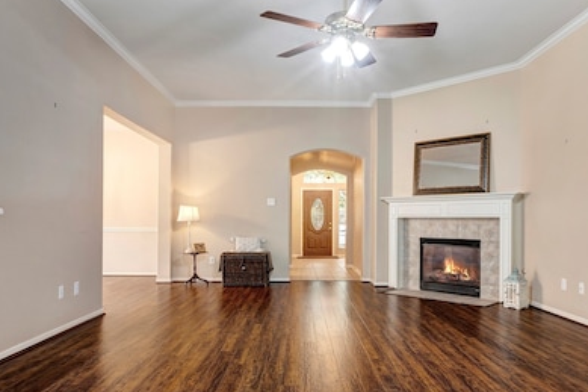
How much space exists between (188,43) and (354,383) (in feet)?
12.7

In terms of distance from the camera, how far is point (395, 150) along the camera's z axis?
604 centimetres

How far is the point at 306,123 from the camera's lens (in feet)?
21.3

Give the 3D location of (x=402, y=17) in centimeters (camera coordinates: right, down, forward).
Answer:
(108, -175, 379)

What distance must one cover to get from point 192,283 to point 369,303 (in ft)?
9.68

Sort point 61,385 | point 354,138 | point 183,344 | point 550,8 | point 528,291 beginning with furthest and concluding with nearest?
point 354,138 > point 528,291 > point 550,8 > point 183,344 > point 61,385

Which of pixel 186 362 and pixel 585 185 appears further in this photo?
pixel 585 185

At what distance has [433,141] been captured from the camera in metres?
5.61

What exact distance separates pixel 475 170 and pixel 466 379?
3513 mm

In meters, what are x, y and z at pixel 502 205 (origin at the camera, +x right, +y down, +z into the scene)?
(2.70, 0.13, 4.83)

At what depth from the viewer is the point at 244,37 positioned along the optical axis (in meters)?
4.19

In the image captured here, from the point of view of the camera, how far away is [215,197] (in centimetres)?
639

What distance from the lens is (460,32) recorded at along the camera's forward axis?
162 inches

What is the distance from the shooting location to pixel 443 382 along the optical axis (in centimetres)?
235

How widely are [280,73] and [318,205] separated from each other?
6092 mm

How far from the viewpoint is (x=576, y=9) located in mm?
3695

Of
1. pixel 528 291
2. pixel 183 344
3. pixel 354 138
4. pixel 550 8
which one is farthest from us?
pixel 354 138

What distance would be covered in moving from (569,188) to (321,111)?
3.80m

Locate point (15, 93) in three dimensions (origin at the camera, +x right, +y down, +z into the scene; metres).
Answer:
(-2.10, -0.76, 2.88)

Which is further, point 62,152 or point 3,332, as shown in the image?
point 62,152

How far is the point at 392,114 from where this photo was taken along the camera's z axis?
6.10 meters

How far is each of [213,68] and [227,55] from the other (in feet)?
1.62
